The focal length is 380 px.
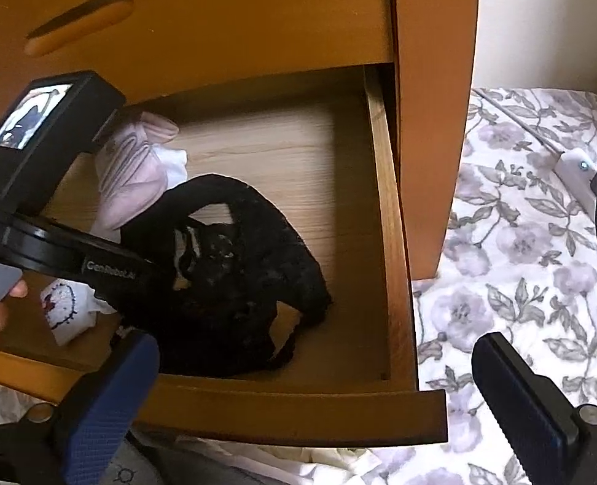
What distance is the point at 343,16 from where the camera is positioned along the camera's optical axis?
174mm

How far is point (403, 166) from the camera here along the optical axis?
0.26m

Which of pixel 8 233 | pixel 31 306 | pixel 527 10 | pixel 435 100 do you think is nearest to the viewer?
pixel 8 233

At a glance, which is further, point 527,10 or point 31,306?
point 527,10

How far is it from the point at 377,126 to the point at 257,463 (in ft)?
0.79

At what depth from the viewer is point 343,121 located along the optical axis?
0.32 m

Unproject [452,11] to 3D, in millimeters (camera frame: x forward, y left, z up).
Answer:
(155, -79, 118)

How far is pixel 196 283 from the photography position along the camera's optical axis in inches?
10.04

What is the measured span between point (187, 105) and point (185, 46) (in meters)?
0.17

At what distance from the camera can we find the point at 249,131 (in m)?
0.34

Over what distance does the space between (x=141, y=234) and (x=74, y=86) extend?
153 millimetres

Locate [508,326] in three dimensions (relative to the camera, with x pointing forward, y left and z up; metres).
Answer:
(0.350, -0.223, -0.093)

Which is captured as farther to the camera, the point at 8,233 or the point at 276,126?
the point at 276,126

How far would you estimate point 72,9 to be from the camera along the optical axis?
0.17 metres

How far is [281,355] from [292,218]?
103 mm

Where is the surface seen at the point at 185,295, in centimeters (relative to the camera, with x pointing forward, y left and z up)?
(25.1, 7.8, -3.7)

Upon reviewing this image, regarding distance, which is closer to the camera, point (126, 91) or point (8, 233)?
point (8, 233)

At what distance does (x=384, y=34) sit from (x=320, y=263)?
0.495ft

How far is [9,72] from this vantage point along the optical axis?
0.20m

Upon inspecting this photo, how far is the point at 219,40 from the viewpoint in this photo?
0.626 ft

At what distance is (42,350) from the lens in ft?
0.82

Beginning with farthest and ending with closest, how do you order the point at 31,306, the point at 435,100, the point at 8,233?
the point at 31,306 > the point at 435,100 > the point at 8,233

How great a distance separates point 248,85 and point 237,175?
0.342 feet
